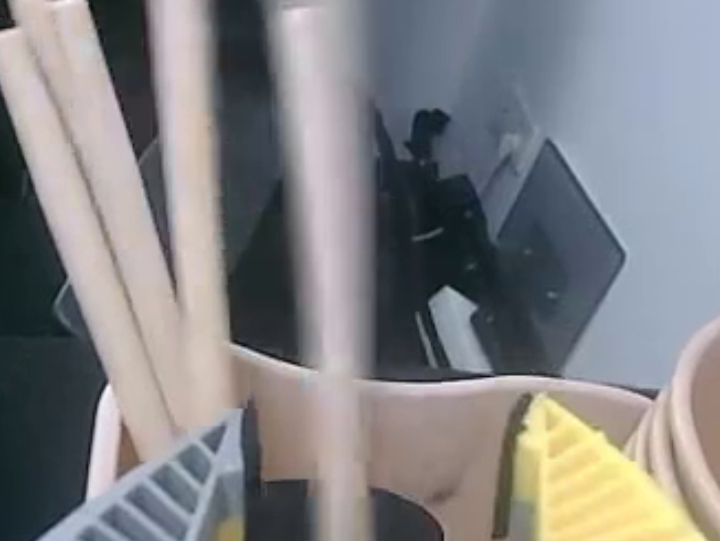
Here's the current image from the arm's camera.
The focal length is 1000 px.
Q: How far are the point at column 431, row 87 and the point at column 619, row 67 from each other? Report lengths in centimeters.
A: Around 39.4 centimeters, point to point.
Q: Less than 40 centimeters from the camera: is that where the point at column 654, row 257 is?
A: No
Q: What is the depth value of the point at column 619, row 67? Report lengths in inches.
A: The point at column 619, row 67 sits about 36.6 inches away.
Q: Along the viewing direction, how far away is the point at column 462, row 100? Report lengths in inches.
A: The depth is 47.5 inches.
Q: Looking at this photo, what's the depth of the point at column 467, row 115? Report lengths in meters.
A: Depth: 1.196 meters.
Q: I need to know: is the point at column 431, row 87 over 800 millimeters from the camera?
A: Yes
